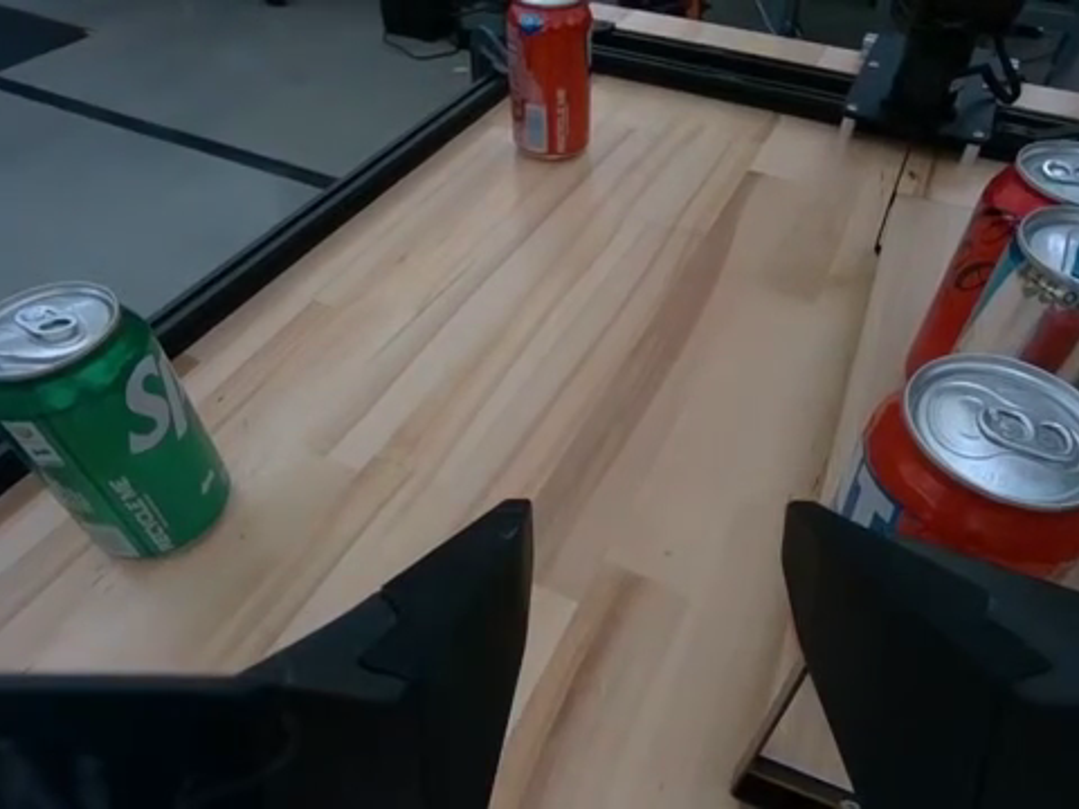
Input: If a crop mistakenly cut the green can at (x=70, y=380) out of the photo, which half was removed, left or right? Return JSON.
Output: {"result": "left"}
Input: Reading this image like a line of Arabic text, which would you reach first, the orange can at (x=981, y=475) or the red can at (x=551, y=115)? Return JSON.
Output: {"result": "the orange can"}
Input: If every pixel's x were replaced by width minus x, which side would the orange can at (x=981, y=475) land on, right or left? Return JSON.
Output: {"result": "left"}
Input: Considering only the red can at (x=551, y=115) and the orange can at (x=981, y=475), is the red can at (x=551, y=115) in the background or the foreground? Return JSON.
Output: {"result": "the background"}
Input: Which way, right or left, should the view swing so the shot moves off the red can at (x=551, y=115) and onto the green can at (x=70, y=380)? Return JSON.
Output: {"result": "left"}
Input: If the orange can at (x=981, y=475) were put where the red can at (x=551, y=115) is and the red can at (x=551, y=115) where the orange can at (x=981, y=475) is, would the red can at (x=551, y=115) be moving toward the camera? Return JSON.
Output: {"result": "yes"}
